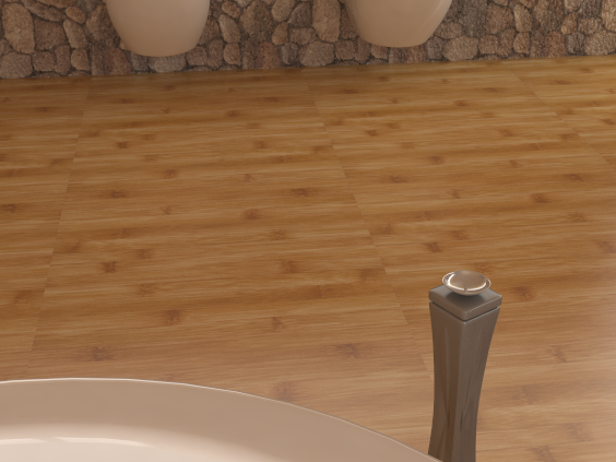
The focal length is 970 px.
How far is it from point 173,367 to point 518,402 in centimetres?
71

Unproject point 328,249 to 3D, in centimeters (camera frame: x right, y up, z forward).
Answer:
(5, -5, 252)

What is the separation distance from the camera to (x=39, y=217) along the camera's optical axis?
268cm

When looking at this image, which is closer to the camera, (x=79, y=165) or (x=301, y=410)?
(x=301, y=410)

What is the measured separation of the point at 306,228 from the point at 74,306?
676 millimetres

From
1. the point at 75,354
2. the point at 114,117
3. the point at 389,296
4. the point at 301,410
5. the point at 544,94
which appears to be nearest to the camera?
the point at 301,410

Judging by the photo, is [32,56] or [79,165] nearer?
[79,165]

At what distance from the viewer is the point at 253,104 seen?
11.6 feet

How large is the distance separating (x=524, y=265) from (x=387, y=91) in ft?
4.56

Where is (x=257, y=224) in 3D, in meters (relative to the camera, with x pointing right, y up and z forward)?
(-0.14, 0.02, 2.65)

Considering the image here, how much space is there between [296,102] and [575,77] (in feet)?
3.72

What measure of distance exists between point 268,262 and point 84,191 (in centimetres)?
71

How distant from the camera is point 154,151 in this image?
312cm

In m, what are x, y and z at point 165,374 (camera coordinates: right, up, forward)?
(-0.30, -0.30, 2.02)

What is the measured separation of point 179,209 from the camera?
2.74 metres

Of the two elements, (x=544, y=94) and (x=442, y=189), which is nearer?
(x=442, y=189)

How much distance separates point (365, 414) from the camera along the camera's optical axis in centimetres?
190

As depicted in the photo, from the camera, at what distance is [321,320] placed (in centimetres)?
221

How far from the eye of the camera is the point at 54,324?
86.2 inches

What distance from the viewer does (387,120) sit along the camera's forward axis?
11.1ft

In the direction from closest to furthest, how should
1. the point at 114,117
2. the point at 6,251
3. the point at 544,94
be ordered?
the point at 6,251 → the point at 114,117 → the point at 544,94

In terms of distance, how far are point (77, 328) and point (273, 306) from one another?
1.48 ft

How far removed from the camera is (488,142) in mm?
3194
